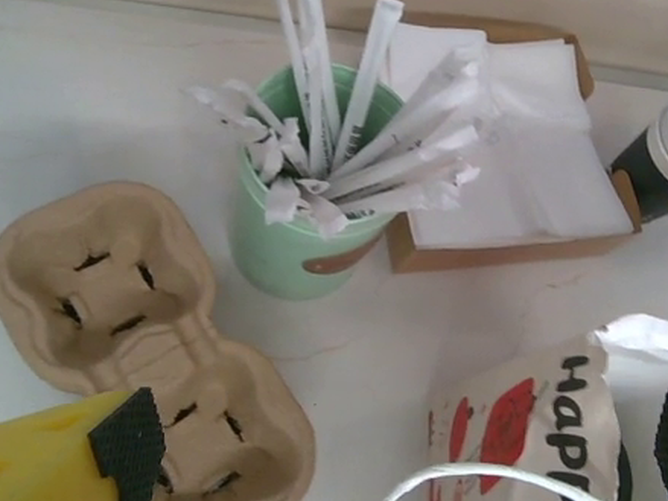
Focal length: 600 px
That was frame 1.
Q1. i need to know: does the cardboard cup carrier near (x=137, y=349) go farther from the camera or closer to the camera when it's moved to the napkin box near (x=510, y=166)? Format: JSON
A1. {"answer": "farther"}

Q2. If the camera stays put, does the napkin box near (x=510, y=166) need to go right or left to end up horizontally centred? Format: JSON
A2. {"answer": "left"}

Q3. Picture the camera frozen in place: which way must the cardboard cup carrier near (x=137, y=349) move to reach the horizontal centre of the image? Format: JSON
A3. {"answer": "right"}

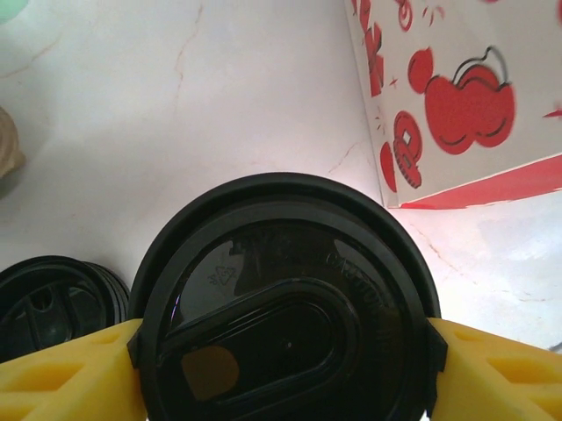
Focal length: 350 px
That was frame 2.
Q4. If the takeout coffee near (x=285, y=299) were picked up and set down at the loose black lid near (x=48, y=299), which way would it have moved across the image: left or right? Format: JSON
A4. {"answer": "left"}

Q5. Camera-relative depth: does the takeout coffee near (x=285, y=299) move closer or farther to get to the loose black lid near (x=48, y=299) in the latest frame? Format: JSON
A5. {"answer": "farther"}

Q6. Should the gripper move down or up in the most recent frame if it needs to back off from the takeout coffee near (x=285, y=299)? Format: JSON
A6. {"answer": "down"}

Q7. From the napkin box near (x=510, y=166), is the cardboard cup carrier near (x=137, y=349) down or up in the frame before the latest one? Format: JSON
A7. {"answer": "down"}

